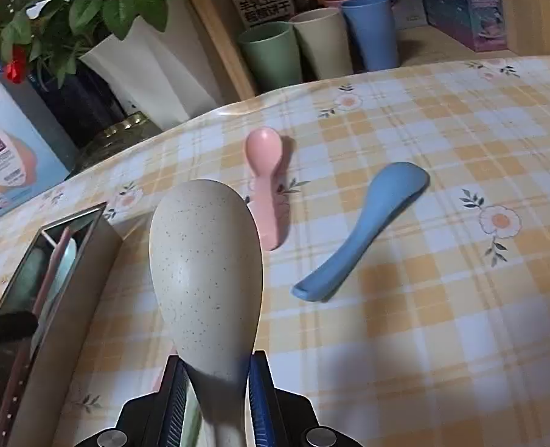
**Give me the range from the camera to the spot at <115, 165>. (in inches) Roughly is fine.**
19

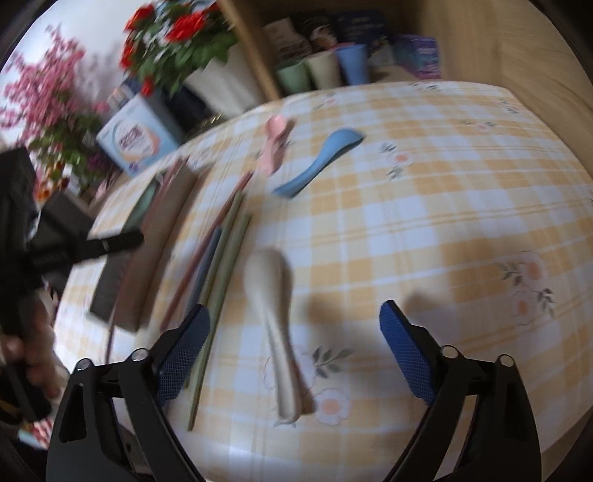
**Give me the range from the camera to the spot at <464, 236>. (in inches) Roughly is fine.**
6

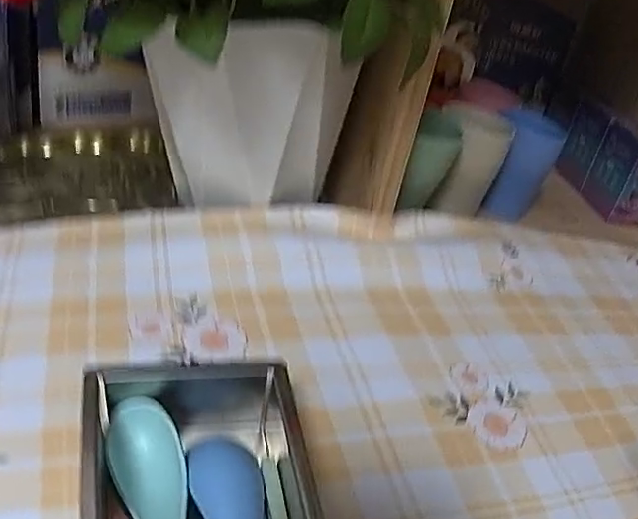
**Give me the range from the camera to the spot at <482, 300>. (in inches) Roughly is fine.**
18

